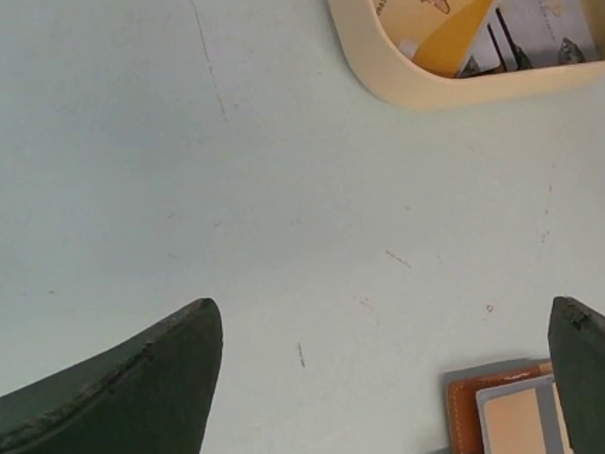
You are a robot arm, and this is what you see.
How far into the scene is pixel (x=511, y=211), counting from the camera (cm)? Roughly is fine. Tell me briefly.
Somewhere near 32 centimetres.
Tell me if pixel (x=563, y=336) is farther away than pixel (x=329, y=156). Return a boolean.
False
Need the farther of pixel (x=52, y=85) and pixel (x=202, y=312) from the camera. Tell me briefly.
Pixel (x=52, y=85), it's more distant.
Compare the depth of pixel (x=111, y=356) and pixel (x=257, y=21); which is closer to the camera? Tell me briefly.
It's pixel (x=111, y=356).
